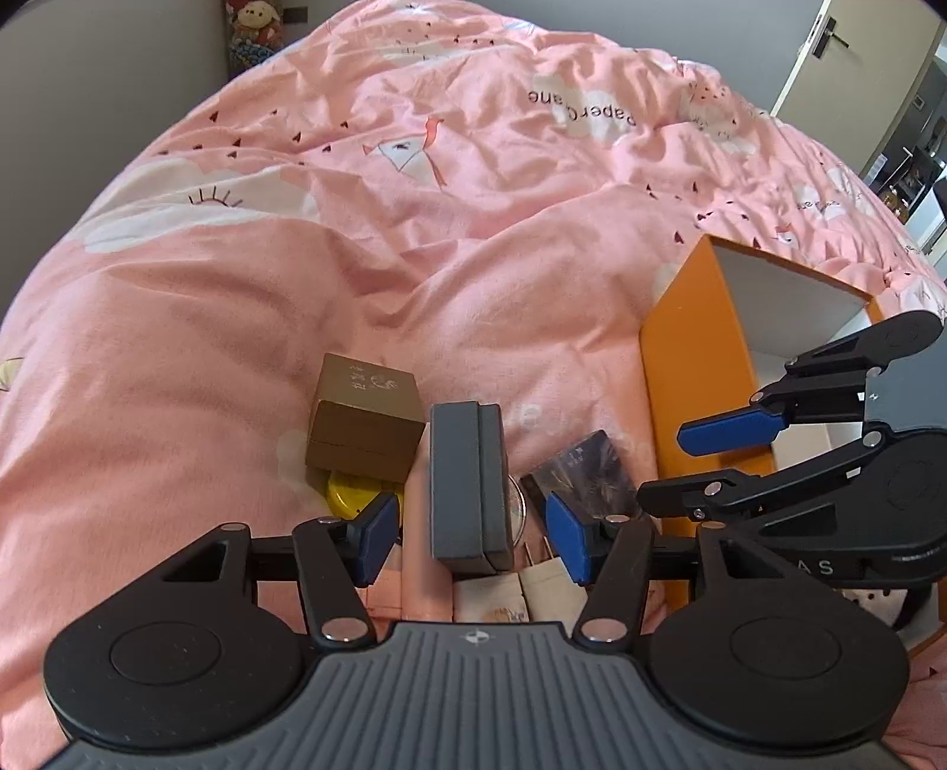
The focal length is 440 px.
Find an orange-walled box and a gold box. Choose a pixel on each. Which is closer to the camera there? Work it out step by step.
Orange-walled box: at (681, 368), depth ≈ 27.7 cm
Gold box: at (367, 415), depth ≈ 22.1 cm
Comparison: 22.1 < 27.7
Answer: gold box
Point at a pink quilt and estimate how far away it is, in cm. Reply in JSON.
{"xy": [415, 249], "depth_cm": 33.4}
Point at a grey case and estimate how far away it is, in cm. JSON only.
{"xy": [468, 492], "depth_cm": 19.0}
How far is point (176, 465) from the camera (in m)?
0.149
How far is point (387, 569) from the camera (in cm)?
23.9
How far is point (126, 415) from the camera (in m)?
0.142
